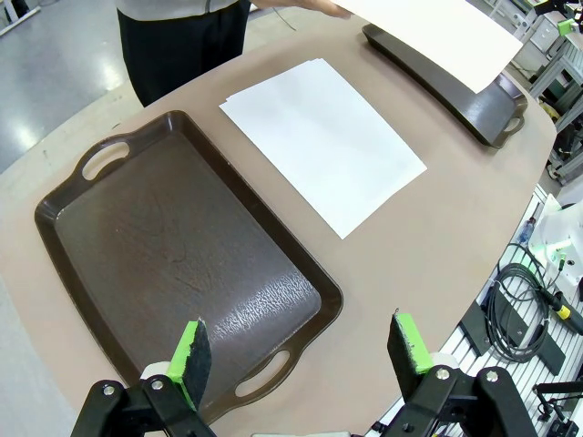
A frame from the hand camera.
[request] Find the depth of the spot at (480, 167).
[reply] around 55.7 cm
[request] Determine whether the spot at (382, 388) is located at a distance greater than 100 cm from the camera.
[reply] no
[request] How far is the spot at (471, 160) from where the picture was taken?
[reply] around 55.8 cm
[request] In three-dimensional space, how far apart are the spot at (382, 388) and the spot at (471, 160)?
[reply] around 44.2 cm
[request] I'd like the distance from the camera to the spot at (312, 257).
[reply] around 42.5 cm
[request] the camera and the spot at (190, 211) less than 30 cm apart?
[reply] no
